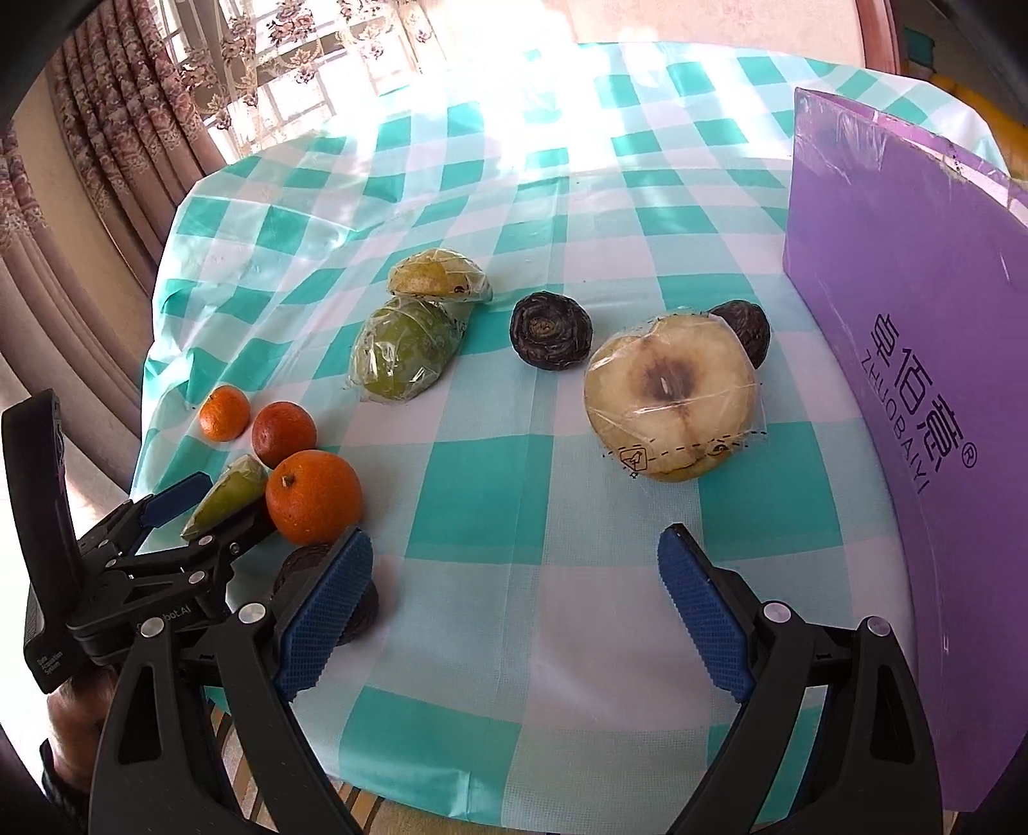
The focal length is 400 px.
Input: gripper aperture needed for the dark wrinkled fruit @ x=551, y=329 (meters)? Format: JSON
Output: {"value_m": 0.038}
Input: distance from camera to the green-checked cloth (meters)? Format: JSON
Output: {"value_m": 0.107}
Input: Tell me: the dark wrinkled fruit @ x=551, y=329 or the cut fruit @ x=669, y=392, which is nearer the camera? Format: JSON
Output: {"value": "cut fruit"}
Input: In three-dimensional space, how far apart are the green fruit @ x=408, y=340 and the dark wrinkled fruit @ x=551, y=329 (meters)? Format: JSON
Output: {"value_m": 0.072}
